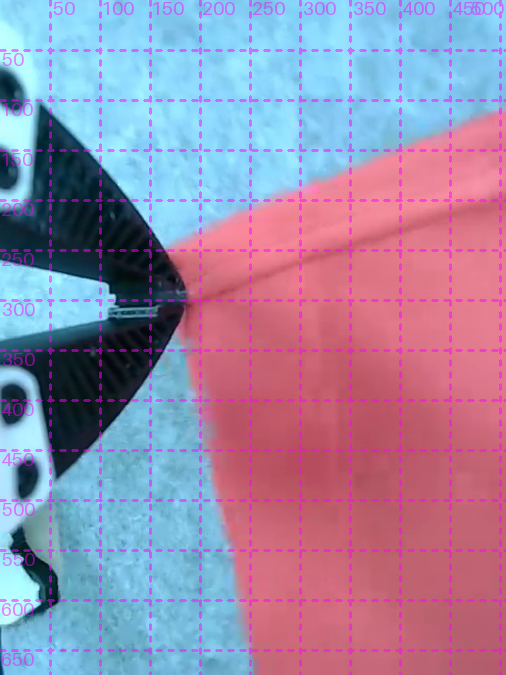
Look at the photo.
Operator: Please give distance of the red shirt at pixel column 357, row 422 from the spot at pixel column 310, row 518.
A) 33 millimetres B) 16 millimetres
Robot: A)
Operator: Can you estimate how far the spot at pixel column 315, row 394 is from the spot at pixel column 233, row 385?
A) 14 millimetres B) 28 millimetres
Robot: B)
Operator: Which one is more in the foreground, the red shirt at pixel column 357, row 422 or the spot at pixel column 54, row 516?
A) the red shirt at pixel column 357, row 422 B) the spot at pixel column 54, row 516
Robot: A)
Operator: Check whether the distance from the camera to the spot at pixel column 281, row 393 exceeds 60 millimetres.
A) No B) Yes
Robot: B)
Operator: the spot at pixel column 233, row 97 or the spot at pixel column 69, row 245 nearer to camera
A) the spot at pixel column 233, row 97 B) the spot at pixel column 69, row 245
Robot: B)
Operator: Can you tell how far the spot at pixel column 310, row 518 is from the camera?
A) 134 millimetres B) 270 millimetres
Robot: A)
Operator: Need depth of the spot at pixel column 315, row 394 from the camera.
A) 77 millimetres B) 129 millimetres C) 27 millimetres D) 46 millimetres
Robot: B)
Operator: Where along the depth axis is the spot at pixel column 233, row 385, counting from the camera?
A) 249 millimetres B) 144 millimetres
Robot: B)
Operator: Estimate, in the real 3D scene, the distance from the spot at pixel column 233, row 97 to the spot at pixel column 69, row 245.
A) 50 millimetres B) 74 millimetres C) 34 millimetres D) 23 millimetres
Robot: B)
